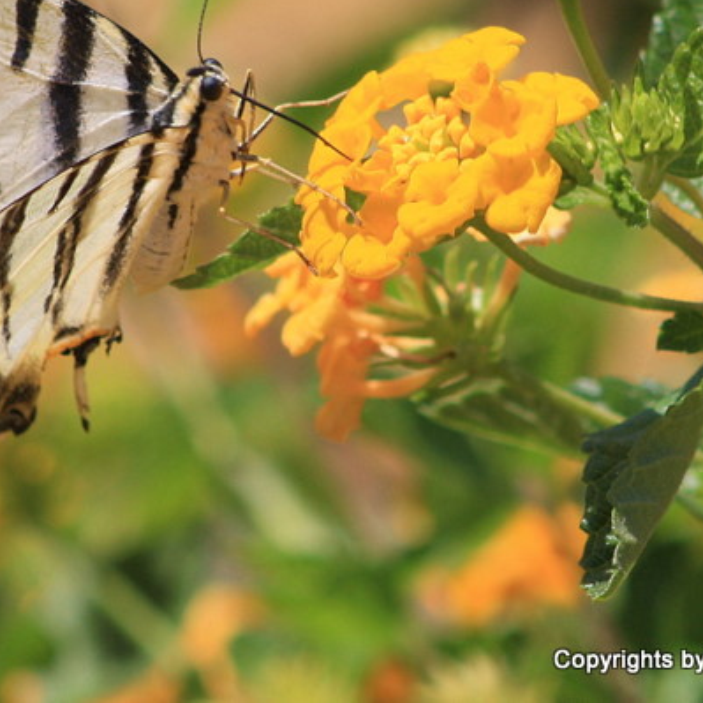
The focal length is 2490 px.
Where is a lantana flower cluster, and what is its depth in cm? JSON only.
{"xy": [409, 201], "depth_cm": 14.7}
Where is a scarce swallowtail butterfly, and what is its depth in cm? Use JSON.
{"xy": [4, 161], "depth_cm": 19.3}
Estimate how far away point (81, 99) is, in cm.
19.2
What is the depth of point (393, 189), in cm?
14.9
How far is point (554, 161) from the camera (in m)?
0.146
